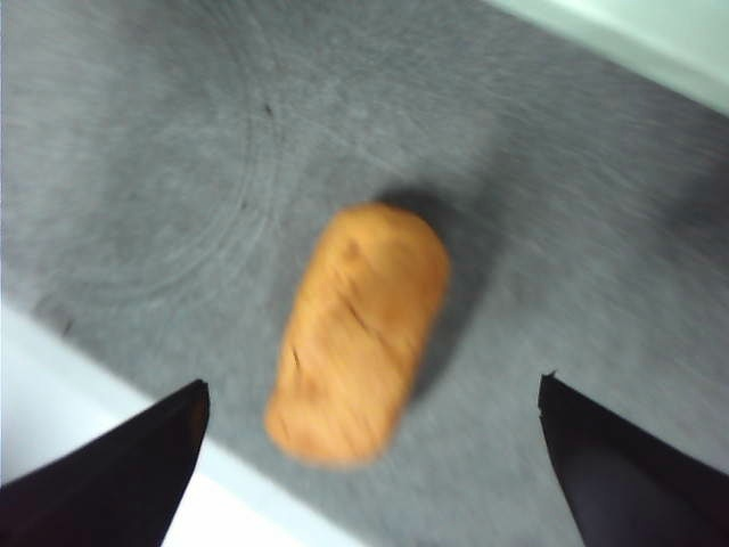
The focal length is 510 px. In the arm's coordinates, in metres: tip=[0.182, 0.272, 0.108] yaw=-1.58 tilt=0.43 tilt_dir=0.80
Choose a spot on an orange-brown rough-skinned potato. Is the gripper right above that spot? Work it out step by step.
Orange-brown rough-skinned potato: pixel (376, 278)
Spot straight below the gripper: (416, 356)
Error right in the image: about -0.013 m
Error up in the image: about 0.024 m
Image right, in the arm's axes = (cos(yaw), sin(yaw)) = (cos(-1.58), sin(-1.58)) = (-0.009, -1.000)
Image up, in the arm's axes = (-sin(yaw), cos(yaw)) = (1.000, -0.009)
Move = error right * image right + error up * image up = -0.013 * (-0.009, -1.000) + 0.024 * (1.000, -0.009) = (0.024, 0.013) m
Goal = tip + move = (0.182, 0.272) + (0.024, 0.013) = (0.206, 0.285) m
Length of the move = sqrt(0.024^2 + 0.013^2) = 0.027 m
Lined up (within 0.02 m)? 0.027 >= 0.02, so no
